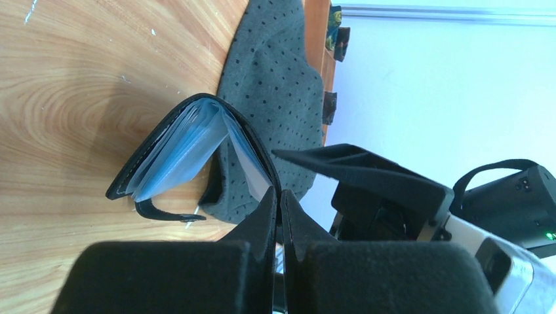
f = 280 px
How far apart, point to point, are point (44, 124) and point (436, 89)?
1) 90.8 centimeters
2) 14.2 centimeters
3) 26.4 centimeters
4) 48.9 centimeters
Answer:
1
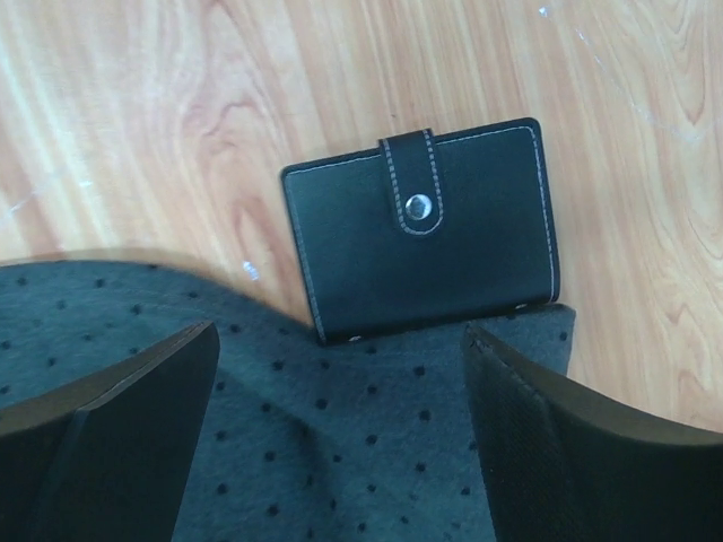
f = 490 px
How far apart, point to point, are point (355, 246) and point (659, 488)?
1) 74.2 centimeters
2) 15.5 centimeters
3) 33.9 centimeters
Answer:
2
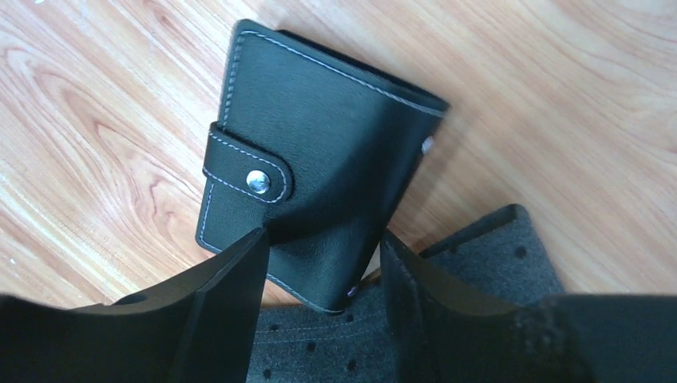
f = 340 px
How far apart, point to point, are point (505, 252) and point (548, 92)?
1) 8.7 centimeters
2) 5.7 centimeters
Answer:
2
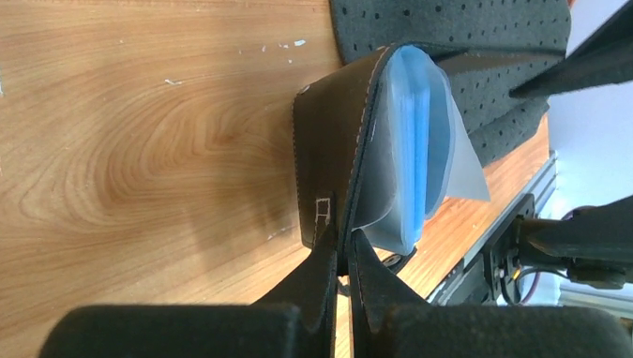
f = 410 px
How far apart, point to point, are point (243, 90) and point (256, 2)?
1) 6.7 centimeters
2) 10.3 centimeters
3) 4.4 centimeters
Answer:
3
